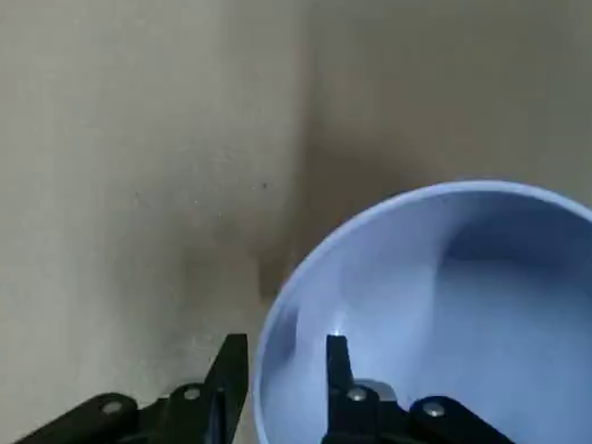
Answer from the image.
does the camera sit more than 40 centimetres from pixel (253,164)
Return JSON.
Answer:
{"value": false}
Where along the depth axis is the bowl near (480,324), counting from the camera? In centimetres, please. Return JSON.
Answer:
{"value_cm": 16.7}
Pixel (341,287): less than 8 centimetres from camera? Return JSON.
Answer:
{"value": false}
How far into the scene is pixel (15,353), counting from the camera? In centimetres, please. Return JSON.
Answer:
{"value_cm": 19.7}
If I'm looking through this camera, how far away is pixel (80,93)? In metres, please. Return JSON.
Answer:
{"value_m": 0.177}
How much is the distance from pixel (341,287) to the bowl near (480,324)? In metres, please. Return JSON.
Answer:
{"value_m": 0.056}
